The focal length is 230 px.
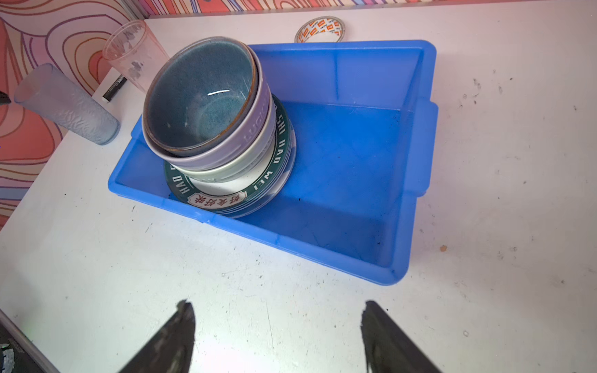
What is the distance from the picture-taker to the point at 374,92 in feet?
1.068

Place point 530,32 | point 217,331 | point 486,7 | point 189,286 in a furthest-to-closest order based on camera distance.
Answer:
point 486,7 > point 530,32 > point 189,286 > point 217,331

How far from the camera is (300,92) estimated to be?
0.362 metres

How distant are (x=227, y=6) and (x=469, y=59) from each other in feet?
1.773

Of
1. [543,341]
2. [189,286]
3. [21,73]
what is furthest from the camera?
[21,73]

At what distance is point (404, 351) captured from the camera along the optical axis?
69 mm

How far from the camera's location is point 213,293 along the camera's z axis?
0.304 metres

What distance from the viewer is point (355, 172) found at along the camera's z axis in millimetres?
321

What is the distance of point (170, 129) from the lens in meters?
0.267

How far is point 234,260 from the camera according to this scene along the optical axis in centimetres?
31.5

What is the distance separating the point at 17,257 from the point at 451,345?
0.718 metres

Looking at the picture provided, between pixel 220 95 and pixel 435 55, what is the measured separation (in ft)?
0.843

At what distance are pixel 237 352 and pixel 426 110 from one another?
0.325 metres

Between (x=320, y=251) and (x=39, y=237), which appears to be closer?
(x=320, y=251)

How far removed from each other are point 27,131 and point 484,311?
0.902m

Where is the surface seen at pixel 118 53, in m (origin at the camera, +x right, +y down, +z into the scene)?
(-0.299, -0.207, 0.352)

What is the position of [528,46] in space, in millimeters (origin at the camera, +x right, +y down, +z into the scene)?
(314, -181, 345)

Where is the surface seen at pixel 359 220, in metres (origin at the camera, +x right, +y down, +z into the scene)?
(0.074, 0.040, 0.297)

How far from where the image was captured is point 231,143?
22.4 centimetres

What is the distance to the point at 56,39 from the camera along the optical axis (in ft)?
1.652

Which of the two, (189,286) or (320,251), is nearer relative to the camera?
(320,251)

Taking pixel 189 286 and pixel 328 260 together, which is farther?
pixel 189 286

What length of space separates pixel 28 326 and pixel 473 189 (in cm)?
68.8
